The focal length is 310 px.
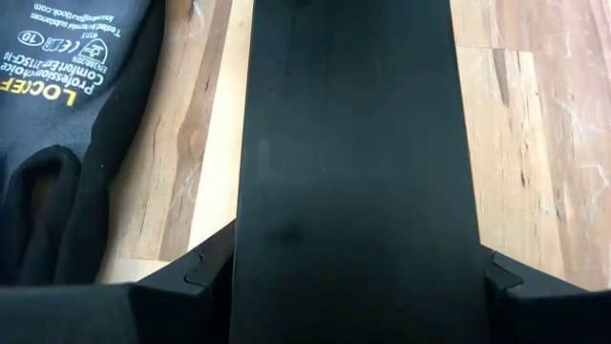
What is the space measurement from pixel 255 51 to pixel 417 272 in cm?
6.7

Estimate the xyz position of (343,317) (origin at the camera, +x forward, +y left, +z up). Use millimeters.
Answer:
(64, -7, -30)

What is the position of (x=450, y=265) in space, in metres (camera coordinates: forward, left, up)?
(0.066, -0.031, -0.019)

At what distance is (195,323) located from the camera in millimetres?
52

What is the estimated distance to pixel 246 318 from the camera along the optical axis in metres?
0.063

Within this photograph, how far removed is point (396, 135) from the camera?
0.252 ft

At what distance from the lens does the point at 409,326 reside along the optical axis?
6.3 cm

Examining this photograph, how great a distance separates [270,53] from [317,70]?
0.013m

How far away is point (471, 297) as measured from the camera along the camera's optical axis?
2.54 inches

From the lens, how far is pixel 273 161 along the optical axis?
0.074 meters

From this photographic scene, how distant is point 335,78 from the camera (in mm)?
81

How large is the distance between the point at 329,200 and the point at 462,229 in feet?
0.100

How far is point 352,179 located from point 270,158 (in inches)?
0.80

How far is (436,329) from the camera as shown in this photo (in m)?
0.063
